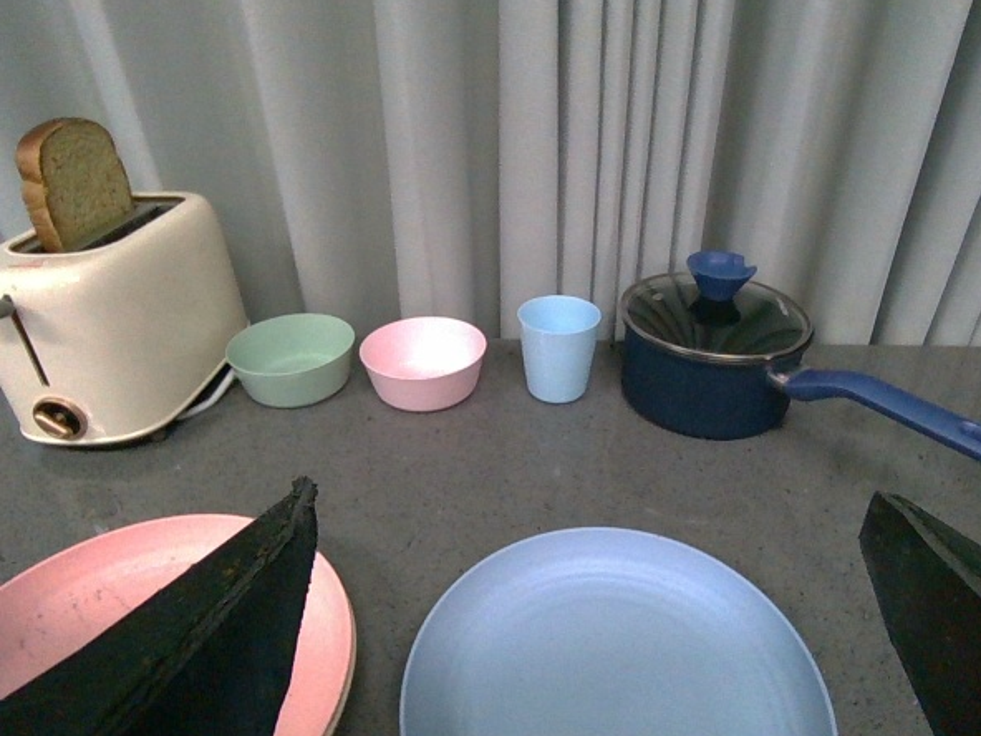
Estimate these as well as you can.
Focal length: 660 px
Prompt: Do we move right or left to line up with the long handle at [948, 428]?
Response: right

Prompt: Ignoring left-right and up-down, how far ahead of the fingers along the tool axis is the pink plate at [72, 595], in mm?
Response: 194 mm

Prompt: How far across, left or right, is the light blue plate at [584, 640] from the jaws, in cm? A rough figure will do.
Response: right by 2 cm

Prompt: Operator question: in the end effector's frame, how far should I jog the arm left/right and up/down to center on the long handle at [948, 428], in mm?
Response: right by 266 mm / down by 183 mm

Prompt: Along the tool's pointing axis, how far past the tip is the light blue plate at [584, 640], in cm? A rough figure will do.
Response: 18 cm

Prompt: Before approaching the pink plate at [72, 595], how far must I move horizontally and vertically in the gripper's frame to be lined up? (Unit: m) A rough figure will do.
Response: left by 0.29 m / down by 0.25 m

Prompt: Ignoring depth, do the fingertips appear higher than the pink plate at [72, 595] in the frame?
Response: yes

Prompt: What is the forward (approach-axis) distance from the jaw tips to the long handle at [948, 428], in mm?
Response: 276 mm

